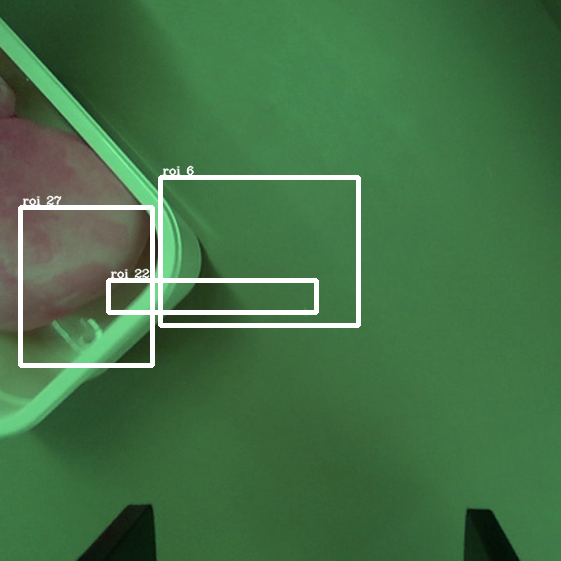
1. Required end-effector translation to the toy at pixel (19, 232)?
left: 231 mm, up: 105 mm, forward: 239 mm
